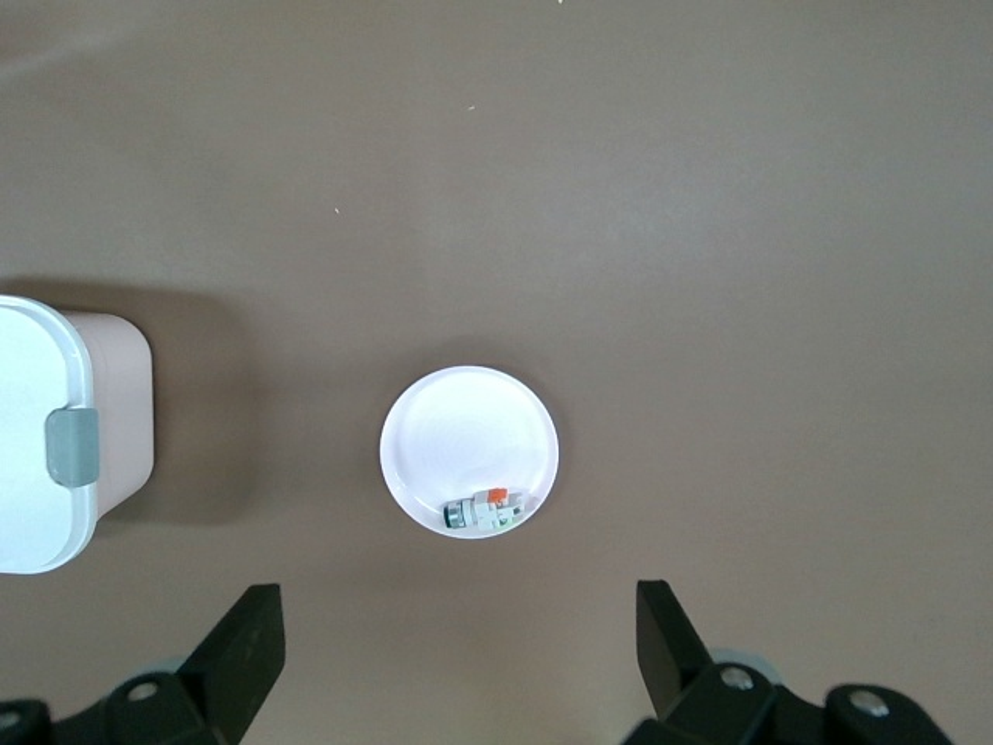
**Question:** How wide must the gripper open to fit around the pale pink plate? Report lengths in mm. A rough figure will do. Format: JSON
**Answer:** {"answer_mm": 185}

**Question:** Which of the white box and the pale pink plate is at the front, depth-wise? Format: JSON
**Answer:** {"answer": "white box"}

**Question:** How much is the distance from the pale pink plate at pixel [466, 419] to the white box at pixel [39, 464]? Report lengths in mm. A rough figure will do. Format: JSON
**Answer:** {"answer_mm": 372}

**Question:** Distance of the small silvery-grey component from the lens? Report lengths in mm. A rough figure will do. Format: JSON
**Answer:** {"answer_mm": 614}

